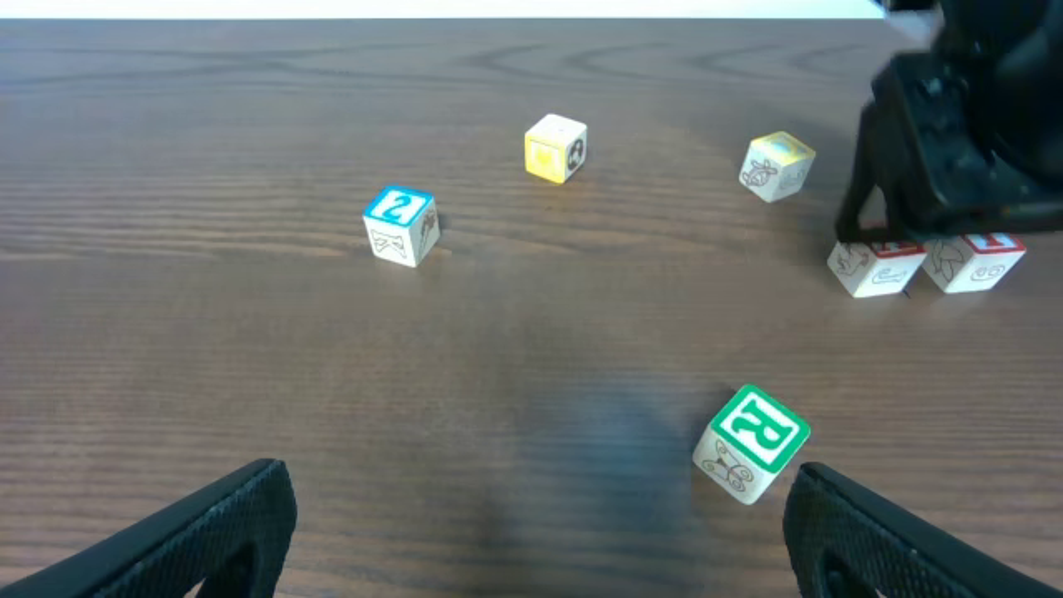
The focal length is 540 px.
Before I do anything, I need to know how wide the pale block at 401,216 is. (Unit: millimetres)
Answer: 43 millimetres.
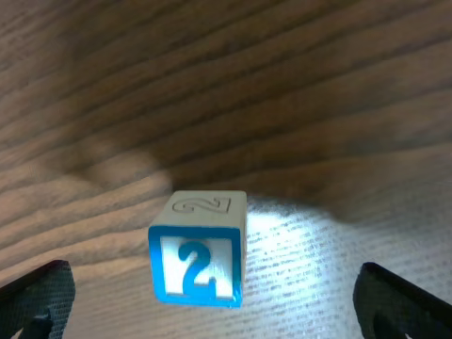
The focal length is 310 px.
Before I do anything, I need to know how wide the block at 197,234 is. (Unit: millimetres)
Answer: 30 millimetres.
